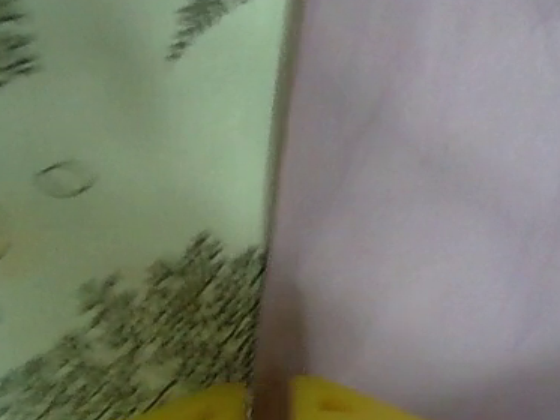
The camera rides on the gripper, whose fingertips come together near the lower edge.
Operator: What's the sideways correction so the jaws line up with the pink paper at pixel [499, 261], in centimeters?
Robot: Roughly 4.1 cm right for the pink paper at pixel [499, 261].
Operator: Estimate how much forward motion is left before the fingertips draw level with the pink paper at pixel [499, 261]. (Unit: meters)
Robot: Close to 0.018 m.
